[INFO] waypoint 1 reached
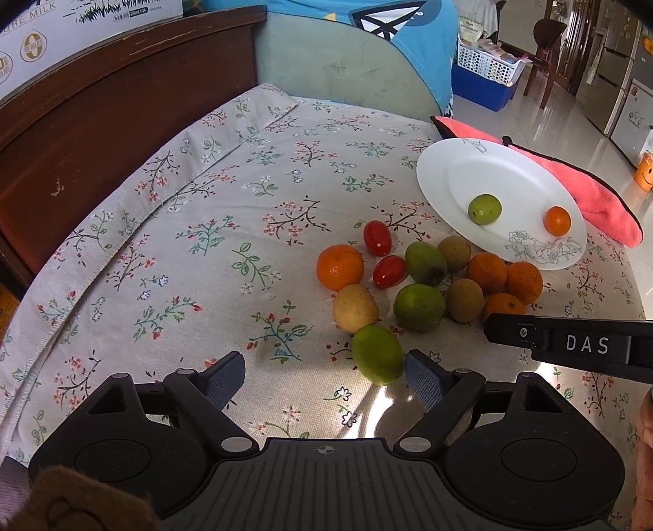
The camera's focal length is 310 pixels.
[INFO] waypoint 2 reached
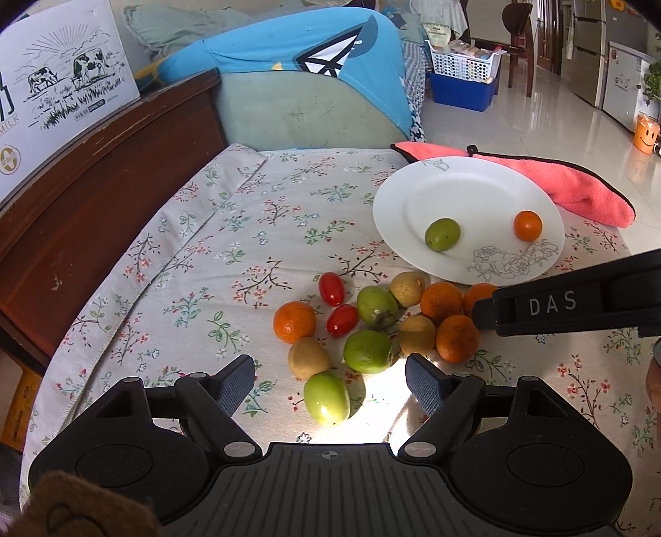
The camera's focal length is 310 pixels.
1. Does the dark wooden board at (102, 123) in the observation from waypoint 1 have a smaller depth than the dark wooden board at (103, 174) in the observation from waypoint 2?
yes
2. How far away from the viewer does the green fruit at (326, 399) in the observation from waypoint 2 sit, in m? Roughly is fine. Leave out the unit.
0.17
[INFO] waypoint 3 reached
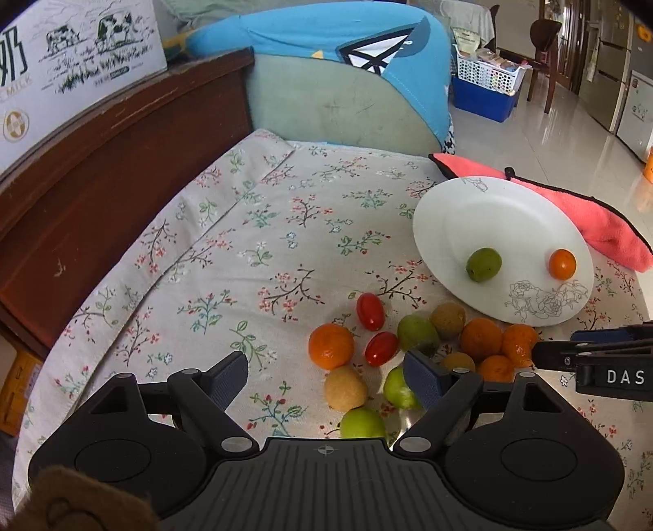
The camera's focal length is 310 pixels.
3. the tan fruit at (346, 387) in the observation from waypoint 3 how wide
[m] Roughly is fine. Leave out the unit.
0.03
